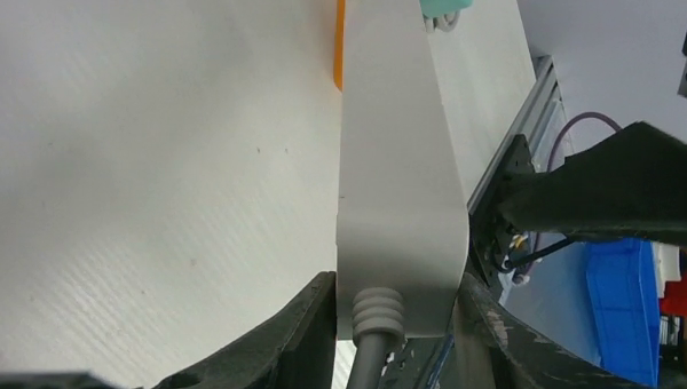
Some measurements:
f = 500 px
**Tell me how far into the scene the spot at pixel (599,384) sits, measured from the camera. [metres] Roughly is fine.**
That's 0.06 metres.

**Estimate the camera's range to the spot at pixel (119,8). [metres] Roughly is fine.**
About 0.22 metres from the camera.

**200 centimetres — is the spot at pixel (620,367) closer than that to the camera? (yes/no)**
yes

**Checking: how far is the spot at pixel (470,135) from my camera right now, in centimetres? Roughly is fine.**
Maybe 48 centimetres.

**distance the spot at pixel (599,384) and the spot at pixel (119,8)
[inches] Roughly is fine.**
I'd say 9 inches.

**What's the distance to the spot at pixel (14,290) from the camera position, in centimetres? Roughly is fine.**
It's about 19 centimetres away.

